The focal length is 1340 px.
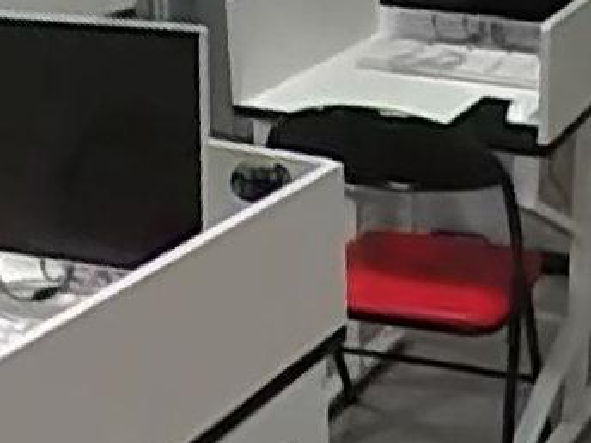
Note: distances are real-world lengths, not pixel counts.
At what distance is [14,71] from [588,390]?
115.6 centimetres

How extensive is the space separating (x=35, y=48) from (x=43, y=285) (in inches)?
9.45

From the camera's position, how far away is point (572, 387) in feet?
6.646

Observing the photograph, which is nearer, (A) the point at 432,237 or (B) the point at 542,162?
(B) the point at 542,162

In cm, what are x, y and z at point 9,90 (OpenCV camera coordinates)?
(-25.7, -11.9, 123.9)

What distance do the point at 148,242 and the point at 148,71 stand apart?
0.170 m

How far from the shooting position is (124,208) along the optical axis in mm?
1244

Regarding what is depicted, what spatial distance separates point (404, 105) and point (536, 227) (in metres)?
0.254

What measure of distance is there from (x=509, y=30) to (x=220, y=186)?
561 millimetres

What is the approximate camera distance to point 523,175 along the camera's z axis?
1.639 meters

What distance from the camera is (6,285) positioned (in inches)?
52.04

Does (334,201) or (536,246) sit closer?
(334,201)

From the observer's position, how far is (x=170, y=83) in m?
1.155

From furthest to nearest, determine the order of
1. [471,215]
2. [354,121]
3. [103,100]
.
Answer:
[471,215] > [354,121] > [103,100]

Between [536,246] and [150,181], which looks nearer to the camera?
[150,181]

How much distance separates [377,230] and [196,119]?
2.521 feet

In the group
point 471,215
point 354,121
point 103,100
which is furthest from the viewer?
point 471,215

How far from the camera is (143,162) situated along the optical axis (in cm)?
121.6

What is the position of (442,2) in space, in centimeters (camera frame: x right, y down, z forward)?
(17.3, -25.9, 156.7)

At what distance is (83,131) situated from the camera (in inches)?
48.22

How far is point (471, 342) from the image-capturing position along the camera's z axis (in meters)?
1.816

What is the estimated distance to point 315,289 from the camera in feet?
4.183

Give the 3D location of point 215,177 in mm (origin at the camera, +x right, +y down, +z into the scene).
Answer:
(-70, -39, 1190)
